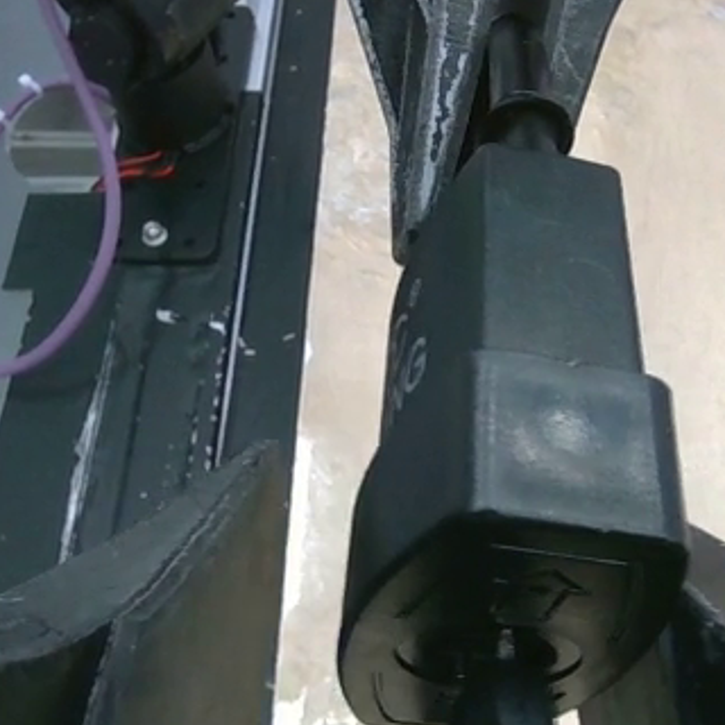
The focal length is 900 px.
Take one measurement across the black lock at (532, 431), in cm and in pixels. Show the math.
Physical size ≈ 5.1 cm
Endpoints: (508, 640), (564, 158)
Size in the image = sqrt((564 - 508)^2 + (640 - 158)^2) = 485 px
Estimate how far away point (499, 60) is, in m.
0.123
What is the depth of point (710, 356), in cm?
45.7
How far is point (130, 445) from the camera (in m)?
0.439
